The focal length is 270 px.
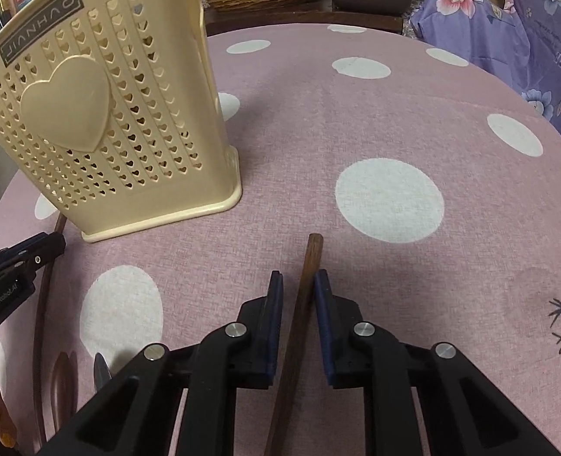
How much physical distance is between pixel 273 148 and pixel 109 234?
13.7 centimetres

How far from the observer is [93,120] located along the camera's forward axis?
0.094 meters

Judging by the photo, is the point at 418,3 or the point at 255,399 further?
the point at 418,3

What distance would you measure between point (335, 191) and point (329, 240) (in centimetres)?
3.6

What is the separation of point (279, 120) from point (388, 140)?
92 mm

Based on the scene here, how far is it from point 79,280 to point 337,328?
17.5 centimetres

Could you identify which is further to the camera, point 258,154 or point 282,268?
point 258,154

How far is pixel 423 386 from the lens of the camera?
6.3cm

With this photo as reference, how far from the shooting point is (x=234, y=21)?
20.83 inches

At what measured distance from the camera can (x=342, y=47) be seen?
1.017 ft

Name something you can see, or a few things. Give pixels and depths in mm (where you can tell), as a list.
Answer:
- metal spoon (101, 370): 100 mm
- wooden spoon (63, 387)

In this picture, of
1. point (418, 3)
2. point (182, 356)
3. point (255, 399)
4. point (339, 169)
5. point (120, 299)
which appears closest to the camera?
point (182, 356)

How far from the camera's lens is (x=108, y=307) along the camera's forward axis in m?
0.136

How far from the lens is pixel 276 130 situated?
206 millimetres

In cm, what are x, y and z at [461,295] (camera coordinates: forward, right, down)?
(11.5, 9.5, 3.7)

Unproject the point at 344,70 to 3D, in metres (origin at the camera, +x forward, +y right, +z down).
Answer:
(0.261, 0.071, -0.179)

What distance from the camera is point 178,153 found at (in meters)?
0.126

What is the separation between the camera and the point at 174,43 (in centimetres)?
7.9
